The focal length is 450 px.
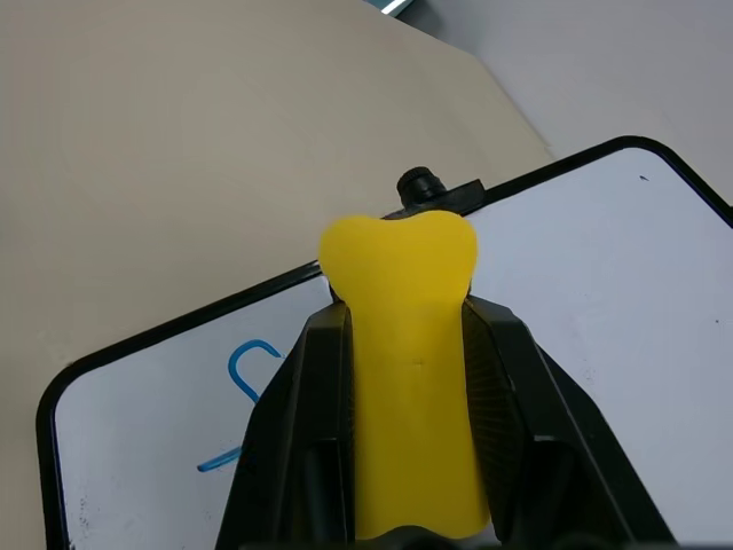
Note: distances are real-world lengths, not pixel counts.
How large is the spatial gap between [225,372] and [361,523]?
51 mm

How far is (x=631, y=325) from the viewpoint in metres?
0.116

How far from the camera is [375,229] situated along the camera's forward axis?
0.102 m

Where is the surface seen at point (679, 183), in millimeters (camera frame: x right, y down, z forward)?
(95, -27, 133)

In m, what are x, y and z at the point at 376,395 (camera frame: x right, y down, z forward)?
(0.003, 0.024, 0.088)

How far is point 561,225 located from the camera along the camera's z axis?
0.423ft

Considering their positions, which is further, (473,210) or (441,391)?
(473,210)

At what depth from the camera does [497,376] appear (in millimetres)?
71

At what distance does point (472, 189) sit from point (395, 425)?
0.075 m

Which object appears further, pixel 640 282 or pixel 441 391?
pixel 640 282

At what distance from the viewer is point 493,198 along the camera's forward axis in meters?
0.134

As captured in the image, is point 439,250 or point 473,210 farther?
point 473,210

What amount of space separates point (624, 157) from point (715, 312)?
0.168 feet

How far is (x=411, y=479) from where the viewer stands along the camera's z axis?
8.2 cm

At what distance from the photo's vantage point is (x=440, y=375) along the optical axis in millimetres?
89

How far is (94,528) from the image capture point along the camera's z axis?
9.5 centimetres

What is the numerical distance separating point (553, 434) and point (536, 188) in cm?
9.1

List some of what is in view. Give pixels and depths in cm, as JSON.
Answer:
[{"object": "eraser", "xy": [406, 345], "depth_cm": 9.2}, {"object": "small black knob", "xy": [420, 183], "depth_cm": 13.1}]
